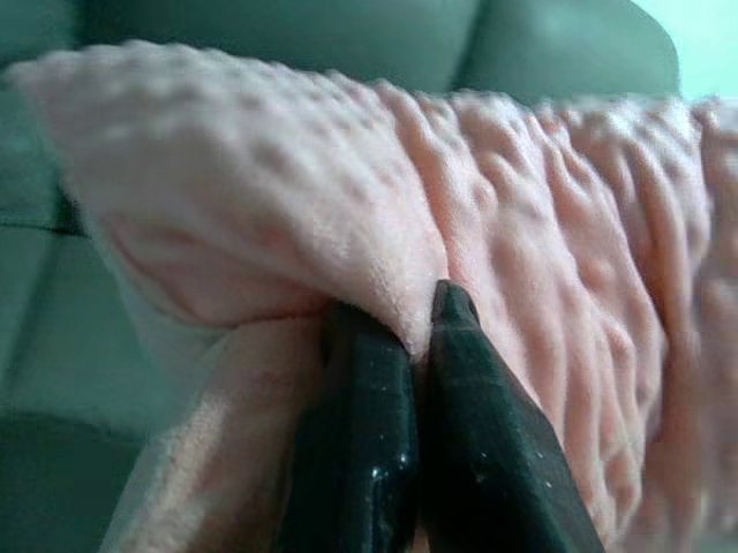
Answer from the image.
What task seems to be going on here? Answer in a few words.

Gripping or folding a blanket

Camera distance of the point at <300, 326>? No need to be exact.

approx. 8 centimeters

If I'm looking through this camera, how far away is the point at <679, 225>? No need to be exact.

approx. 13 centimeters

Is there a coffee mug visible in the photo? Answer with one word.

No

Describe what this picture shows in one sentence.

Two dark gripper fingers pinch a soft, bumpy pink cloth in front of a greenish-grey padded surface that looks like a couch.

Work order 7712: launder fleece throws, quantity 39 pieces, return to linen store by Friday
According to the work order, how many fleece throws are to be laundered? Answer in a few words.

39 pieces

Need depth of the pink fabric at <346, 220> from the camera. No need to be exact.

approx. 8 centimeters

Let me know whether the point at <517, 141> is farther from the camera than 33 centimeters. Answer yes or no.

no

